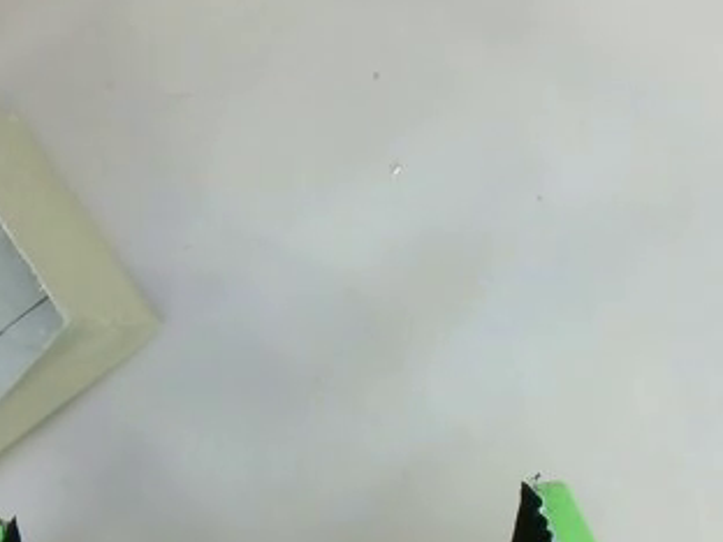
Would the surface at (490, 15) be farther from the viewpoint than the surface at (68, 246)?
Yes
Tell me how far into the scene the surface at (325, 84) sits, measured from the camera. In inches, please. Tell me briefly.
I'd estimate 9.6 inches.
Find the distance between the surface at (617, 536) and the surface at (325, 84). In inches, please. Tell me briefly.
That's roughly 6.2 inches.
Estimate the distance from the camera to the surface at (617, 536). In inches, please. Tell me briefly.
The surface at (617, 536) sits about 9.2 inches away.
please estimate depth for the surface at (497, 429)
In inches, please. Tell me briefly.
Around 9.3 inches.
